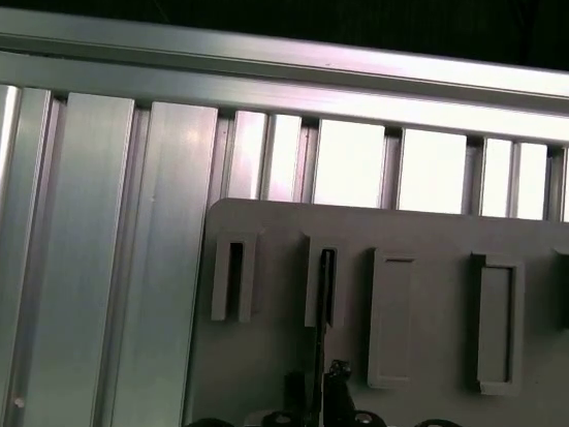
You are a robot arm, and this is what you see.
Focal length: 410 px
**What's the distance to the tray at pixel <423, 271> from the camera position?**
7.1 inches.

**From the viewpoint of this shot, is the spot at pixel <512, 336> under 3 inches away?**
No.

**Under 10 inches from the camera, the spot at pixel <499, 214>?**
Yes.

